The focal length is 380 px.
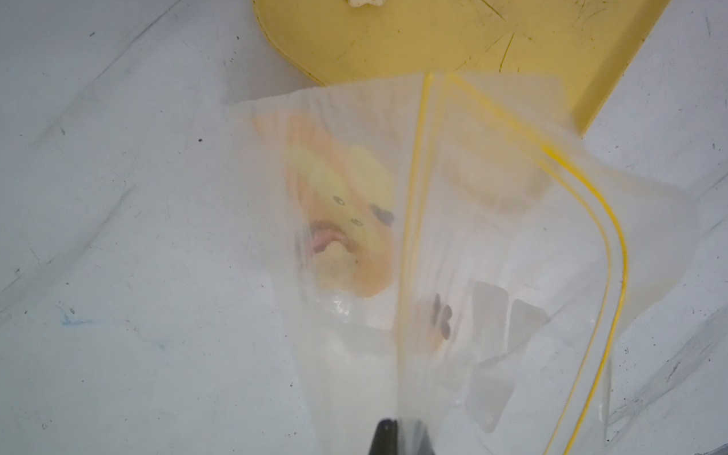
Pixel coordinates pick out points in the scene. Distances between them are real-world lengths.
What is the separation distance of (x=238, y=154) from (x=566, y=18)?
22.7 centimetres

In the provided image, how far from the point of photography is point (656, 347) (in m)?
0.318

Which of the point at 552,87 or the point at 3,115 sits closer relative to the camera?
the point at 3,115

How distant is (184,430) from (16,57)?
0.224 m

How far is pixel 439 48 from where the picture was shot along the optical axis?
0.773 feet

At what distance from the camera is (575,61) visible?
9.87 inches

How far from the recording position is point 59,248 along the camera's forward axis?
23.2 centimetres

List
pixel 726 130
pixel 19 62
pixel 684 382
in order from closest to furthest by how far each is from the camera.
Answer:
1. pixel 19 62
2. pixel 726 130
3. pixel 684 382

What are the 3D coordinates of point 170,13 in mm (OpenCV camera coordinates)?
(-103, -108, 213)

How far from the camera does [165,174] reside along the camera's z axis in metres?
0.231

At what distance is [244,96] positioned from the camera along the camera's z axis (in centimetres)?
22.8

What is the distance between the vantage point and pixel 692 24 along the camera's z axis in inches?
10.20

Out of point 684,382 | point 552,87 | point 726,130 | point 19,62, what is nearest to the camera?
point 19,62

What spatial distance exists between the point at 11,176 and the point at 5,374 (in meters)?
0.111

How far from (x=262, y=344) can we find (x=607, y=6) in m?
0.316

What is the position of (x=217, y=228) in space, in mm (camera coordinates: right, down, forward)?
(-88, 0, 242)

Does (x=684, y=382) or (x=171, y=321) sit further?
(x=684, y=382)

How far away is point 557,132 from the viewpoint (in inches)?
10.26

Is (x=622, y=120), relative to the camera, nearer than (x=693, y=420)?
Yes

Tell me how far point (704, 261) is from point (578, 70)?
0.655 ft

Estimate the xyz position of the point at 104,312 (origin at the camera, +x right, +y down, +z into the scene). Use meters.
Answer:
(-0.154, 0.047, 0.244)

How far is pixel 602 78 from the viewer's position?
0.256 meters

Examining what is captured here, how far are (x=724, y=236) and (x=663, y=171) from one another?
0.090 m
